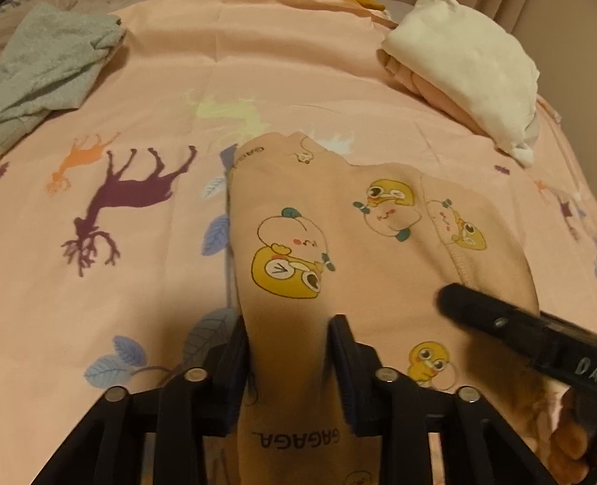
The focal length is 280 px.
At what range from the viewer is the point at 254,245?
0.127 m

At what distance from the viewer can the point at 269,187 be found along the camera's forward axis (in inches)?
5.84

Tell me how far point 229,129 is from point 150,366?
0.639 feet

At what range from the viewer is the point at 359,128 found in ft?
0.862

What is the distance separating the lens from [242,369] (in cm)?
8.6

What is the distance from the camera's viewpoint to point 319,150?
0.177 metres

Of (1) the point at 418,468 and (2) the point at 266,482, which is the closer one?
(1) the point at 418,468

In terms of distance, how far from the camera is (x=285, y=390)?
0.313 ft

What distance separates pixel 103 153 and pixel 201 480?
0.803 feet

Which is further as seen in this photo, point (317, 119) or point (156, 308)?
point (317, 119)

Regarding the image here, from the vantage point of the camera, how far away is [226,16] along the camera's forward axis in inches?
11.19

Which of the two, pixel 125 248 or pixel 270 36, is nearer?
pixel 125 248

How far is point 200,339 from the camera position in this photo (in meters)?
0.131

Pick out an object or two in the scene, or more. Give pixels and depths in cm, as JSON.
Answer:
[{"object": "pink animal-printed bedsheet", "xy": [162, 285], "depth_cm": 14.3}, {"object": "bed", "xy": [115, 304], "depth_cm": 13.0}, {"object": "peach garment", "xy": [341, 236], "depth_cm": 15.0}]

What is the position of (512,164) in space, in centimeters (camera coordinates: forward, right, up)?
(31.6, 32.2, 12.0)

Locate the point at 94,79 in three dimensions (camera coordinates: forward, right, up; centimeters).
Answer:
(23.3, -25.3, 20.8)

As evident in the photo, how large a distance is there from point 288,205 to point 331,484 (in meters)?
0.133

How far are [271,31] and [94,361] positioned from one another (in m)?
0.403
